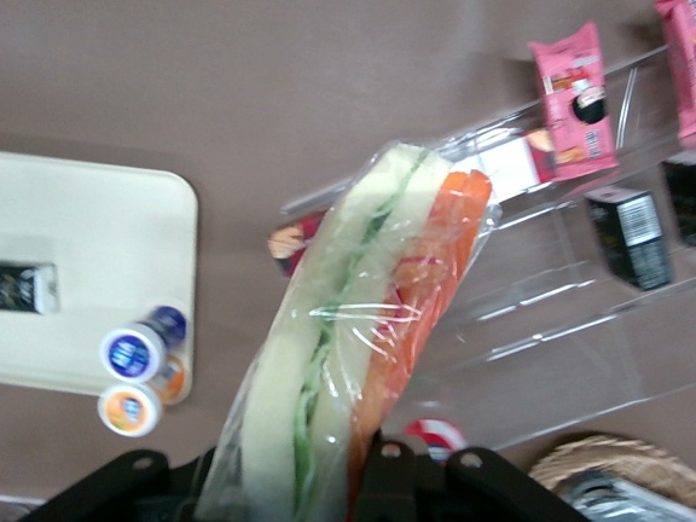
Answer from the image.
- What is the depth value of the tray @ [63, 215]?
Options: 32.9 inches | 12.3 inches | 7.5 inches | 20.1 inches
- 20.1 inches
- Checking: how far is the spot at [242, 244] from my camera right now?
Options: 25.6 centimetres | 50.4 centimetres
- 50.4 centimetres
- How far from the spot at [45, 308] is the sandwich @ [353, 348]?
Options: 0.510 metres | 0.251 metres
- 0.510 metres
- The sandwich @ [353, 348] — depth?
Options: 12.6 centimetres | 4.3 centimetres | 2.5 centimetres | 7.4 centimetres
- 12.6 centimetres
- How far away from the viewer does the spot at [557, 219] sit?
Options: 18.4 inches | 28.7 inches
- 18.4 inches
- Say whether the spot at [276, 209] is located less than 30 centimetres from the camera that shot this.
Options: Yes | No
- No
